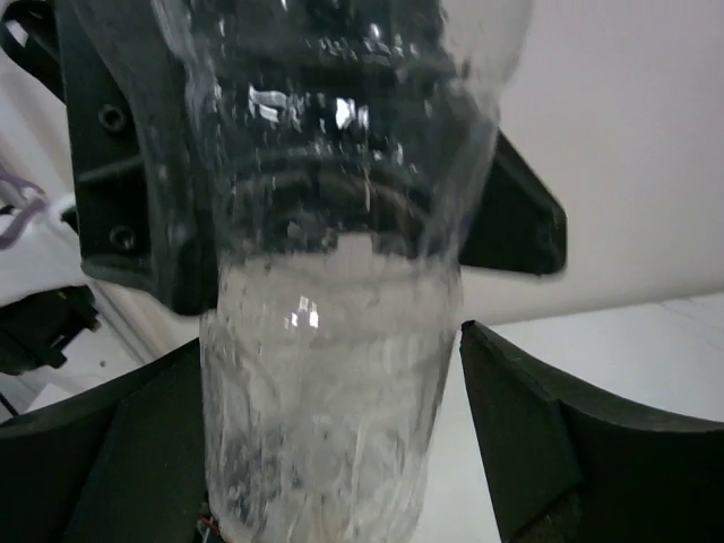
Which has more distance from the camera: point (579, 506) or point (675, 387)? Answer: point (675, 387)
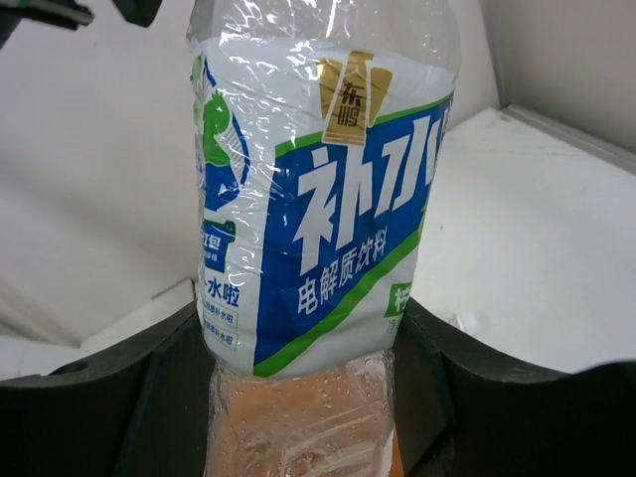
Which has more distance from the camera: point (565, 191) or point (496, 99)? Answer: point (496, 99)
